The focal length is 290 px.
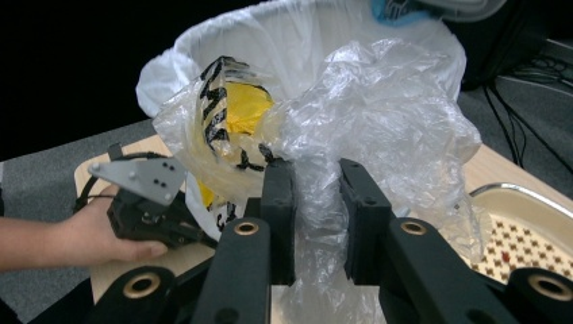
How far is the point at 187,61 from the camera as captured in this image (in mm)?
214

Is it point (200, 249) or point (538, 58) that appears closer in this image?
point (200, 249)

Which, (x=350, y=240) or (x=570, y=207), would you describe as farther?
(x=570, y=207)

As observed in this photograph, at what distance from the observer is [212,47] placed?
0.27 meters

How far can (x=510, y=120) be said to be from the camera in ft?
4.84

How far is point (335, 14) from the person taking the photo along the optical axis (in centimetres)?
29.9

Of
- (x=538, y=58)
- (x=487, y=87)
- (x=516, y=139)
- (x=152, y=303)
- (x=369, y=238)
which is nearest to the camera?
(x=152, y=303)

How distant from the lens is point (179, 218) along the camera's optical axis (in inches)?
12.14

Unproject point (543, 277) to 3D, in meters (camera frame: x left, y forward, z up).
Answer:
(-0.051, 0.058, -0.023)

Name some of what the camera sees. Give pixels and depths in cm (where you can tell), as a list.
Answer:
- liner [284,27]: 30.2 cm
- crumpled clear plastic bag [379,122]
- cream tray [520,236]: 37.2 cm

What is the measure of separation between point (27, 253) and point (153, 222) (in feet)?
0.46

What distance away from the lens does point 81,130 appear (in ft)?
3.44

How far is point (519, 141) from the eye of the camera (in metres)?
1.38

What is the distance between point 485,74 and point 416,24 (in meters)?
1.69

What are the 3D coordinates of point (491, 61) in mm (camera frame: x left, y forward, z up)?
(-1068, 1516, 523)

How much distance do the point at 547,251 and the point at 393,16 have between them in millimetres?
345

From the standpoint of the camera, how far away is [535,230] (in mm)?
377

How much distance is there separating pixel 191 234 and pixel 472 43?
170.7 centimetres
